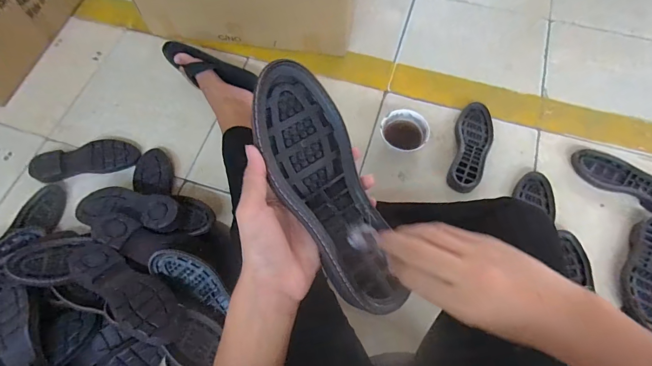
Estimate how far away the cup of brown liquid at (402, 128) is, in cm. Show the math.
Opposite edges: (380, 130), (430, 130)
Actual size ≈ 12.2 cm
Apparent size = 430 − 380 = 50 px
Focal length ≈ 350 px
Depth = focal length × actual size ÷ apparent size = 350 × 12.2 ÷ 50 = 85.4 cm
